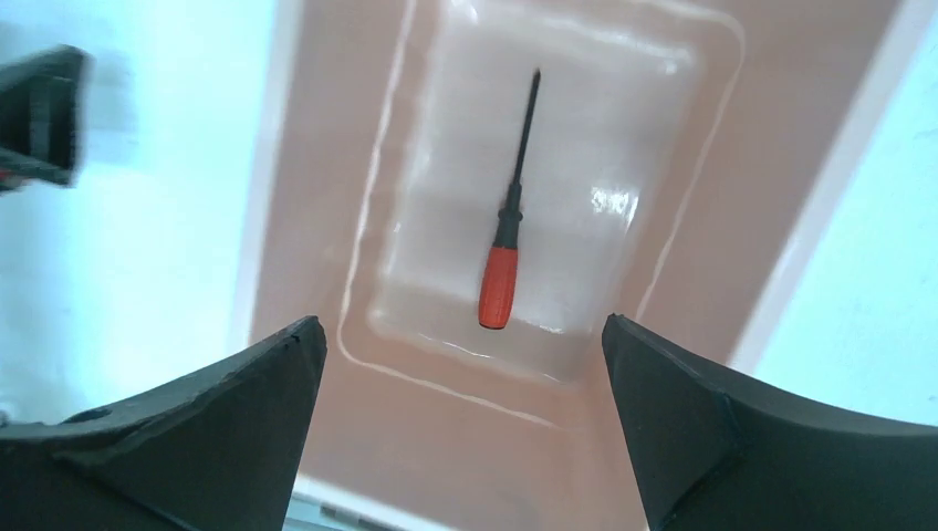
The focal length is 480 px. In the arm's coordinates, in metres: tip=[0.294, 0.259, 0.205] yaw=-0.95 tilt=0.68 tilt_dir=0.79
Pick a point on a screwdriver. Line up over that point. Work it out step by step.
Screwdriver: at (497, 295)
Going straight down, the gripper lands at: (504, 241)
Offset right in the picture ≈ -0.004 m
Offset up in the picture ≈ -0.036 m
Picture right, in the arm's axes = (cos(yaw), sin(yaw)) = (cos(-0.95), sin(-0.95)) = (0.582, -0.813)
Picture up, in the arm's axes = (-sin(yaw), cos(yaw)) = (0.813, 0.582)
Move = offset right × picture right + offset up × picture up = -0.004 × (0.582, -0.813) + (-0.036) × (0.813, 0.582) = (-0.032, -0.018) m
Goal = tip + move = (0.294, 0.259) + (-0.032, -0.018) = (0.262, 0.241) m
Distance to move = √((-0.032)² + (-0.018)²) = 0.037 m
Lined up to begin with (within 0.02 m)? 0.037 ≥ 0.02, so no
